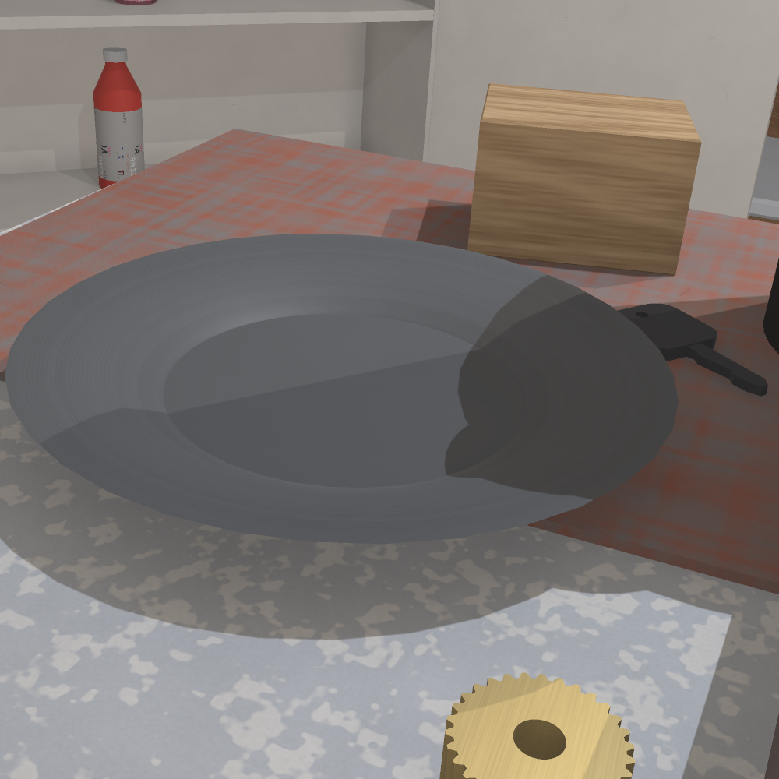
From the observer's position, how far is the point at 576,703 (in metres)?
0.161

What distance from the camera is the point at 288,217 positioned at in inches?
14.94

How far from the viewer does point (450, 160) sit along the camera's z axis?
150.8 cm

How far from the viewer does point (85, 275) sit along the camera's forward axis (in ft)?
1.068

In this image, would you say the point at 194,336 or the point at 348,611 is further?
the point at 194,336

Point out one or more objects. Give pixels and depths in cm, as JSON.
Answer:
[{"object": "block", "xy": [583, 178], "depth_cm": 34.3}, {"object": "key", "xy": [690, 343], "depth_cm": 30.0}]

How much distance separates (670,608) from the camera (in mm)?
210

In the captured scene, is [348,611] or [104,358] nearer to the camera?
[348,611]

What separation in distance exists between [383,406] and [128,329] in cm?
6.7

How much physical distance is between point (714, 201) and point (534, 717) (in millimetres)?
1303

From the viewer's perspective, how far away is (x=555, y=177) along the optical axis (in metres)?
0.343

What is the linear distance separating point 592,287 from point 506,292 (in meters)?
0.049

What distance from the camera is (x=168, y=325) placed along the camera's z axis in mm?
280

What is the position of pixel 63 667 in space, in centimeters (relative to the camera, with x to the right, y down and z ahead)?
(-5.5, 4.7, 18.6)

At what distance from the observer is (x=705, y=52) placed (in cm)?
130.5

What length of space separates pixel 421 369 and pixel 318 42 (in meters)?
1.423

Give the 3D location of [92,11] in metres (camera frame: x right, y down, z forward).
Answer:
(-0.344, -0.438, 1.281)

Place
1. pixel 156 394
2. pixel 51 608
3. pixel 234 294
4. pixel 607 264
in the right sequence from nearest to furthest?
pixel 51 608
pixel 156 394
pixel 234 294
pixel 607 264
